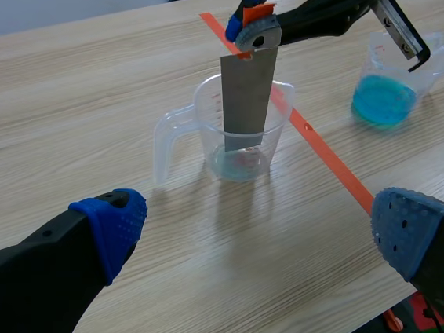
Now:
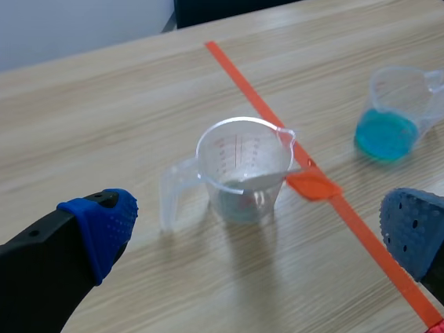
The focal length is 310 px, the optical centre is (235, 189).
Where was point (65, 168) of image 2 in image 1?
[55, 129]
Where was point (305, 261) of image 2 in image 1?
[302, 219]
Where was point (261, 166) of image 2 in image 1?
hidden
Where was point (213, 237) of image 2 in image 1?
[208, 195]
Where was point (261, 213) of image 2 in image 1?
[257, 173]
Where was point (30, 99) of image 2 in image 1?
[20, 63]
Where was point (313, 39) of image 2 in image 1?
hidden
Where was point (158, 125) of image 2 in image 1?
[152, 89]
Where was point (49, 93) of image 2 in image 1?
[39, 58]
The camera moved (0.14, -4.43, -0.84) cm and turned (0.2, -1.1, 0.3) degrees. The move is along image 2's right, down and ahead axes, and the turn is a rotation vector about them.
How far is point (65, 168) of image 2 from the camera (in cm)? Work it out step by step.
Match in image 1: (55, 129)
Lens distortion: small
Corrected for the turn = (55, 129) rotated by (-0.2, 1.1, -0.3) degrees = (63, 132)
Shift in y = 132 - 168 = -36 px
Pixels from centre = 132 - 189 = -57 px
Depth = (focal length · move down - pixels from centre · move ahead) / shift = (310 · (-4.43) - (-57) · (-0.84)) / (-36) = (-1373.3 - 47.88) / (-36) = -1421.18 / (-36) = 39.5 cm
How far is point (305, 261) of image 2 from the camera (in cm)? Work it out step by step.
Match in image 1: (302, 219)
Lens distortion: small
Corrected for the turn = (302, 219) rotated by (-0.2, 1.1, -0.3) degrees = (308, 220)
Shift in y = 220 - 261 = -41 px
Pixels from centre = 220 - 189 = 31 px
Depth = (focal length · move down - pixels from centre · move ahead) / shift = (310 · (-4.43) - 31 · (-0.84)) / (-41) = (-1373.3 - (-26.04)) / (-41) = -1347.26 / (-41) = 32.9 cm
